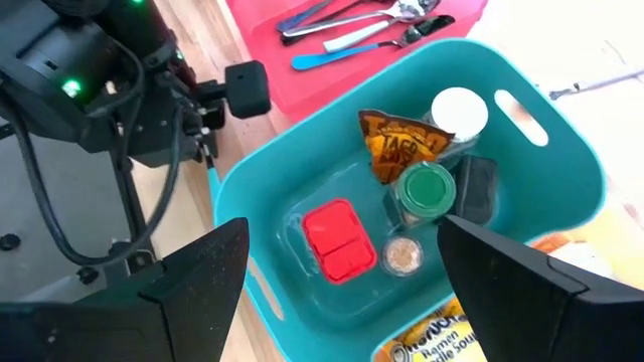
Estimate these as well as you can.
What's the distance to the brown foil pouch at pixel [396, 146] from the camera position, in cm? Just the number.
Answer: 30.5
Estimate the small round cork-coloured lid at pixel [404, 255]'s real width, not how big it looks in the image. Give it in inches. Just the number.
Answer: 1.4
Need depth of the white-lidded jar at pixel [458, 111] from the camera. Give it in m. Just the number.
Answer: 0.272
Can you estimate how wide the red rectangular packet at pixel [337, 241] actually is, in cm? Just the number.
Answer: 4.7
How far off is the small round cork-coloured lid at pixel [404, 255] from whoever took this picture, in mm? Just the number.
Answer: 293
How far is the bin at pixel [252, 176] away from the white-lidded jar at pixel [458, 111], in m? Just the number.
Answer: 0.184
